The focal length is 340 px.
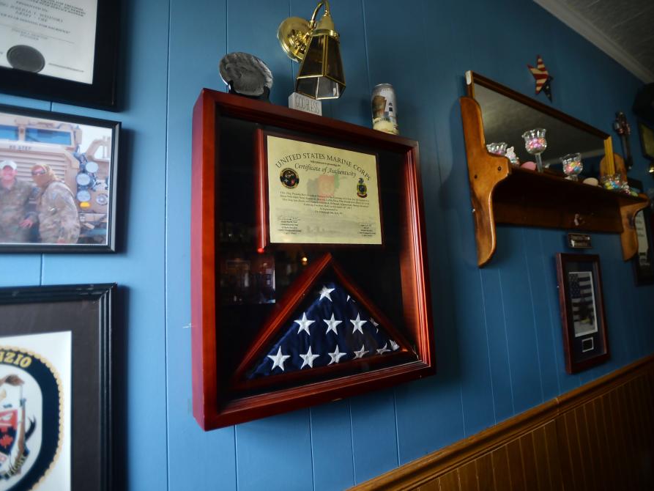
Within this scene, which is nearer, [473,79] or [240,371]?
[240,371]

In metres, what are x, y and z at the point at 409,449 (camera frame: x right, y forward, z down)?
(0.25, 1.04, 0.61)

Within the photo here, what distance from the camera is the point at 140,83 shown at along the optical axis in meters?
0.76

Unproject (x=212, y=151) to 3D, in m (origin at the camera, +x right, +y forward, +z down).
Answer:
(-0.24, 0.70, -0.19)

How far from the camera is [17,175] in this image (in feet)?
1.97

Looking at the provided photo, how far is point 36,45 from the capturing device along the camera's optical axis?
2.12 ft

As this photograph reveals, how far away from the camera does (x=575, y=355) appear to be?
1.62 metres

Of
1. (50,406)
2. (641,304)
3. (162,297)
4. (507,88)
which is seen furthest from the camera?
(641,304)

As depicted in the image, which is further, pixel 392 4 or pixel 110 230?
pixel 392 4

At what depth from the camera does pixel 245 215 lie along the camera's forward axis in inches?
29.5

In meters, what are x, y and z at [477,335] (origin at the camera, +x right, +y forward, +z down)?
(0.55, 1.28, 0.33)

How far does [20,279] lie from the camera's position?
1.95ft

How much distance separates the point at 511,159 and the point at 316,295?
105 centimetres

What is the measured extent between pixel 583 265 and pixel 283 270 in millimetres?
1689

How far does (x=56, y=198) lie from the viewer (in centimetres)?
63

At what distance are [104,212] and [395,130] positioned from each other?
2.55 ft

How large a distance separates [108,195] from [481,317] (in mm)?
1243

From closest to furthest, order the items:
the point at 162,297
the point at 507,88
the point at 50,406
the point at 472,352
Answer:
the point at 50,406
the point at 162,297
the point at 472,352
the point at 507,88

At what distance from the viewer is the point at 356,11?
1.14 m

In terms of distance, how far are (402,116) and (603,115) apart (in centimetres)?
190

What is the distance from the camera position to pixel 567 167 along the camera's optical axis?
1655mm

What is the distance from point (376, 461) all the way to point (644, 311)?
2.23 m
